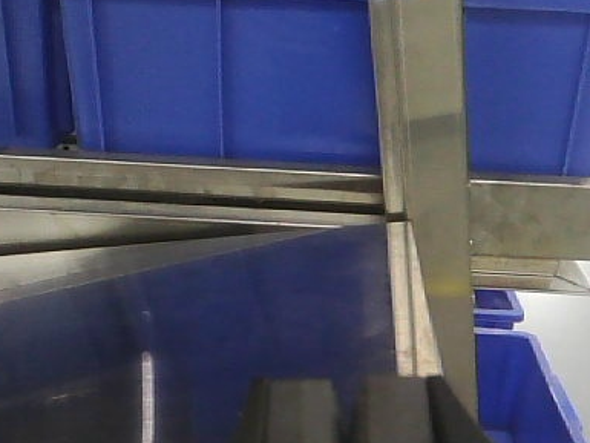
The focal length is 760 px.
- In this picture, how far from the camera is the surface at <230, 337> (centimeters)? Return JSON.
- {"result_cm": 42.4}
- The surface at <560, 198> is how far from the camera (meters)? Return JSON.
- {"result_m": 0.580}
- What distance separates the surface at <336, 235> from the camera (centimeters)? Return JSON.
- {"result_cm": 53.4}
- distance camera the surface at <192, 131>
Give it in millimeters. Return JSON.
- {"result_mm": 627}
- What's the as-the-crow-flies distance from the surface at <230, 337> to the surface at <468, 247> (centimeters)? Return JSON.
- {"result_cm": 21.6}
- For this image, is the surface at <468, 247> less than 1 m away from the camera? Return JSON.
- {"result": true}
